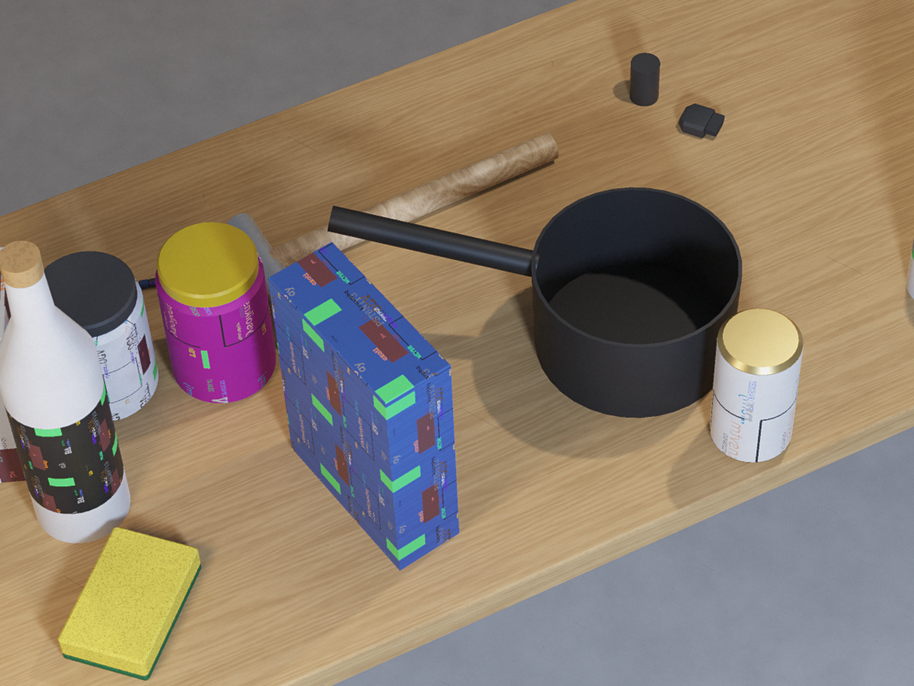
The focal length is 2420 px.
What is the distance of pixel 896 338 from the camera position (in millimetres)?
2018

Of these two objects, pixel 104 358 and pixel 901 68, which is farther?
pixel 901 68

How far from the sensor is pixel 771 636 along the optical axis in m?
2.687

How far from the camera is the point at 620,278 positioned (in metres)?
2.062

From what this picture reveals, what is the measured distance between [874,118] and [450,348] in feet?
1.504

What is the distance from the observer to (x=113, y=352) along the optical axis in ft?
6.292

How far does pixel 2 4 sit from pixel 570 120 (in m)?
1.414

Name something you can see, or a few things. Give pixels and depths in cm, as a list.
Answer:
- bottle [58,408]: 178.0 cm
- box [367,404]: 175.3 cm

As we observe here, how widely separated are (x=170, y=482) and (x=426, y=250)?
0.278m

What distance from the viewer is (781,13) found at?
2.266 m

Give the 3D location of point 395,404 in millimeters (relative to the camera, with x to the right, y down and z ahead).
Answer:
(-44, 44, 1729)

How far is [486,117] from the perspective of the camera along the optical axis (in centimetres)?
219.3

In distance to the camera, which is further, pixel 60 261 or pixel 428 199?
pixel 428 199

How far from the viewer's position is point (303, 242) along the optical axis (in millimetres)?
2070

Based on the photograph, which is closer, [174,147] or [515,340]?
[515,340]

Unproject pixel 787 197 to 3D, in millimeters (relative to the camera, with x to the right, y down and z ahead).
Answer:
(289, -127, 2120)

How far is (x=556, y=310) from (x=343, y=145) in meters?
0.273

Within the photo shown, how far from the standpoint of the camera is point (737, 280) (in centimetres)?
193.8
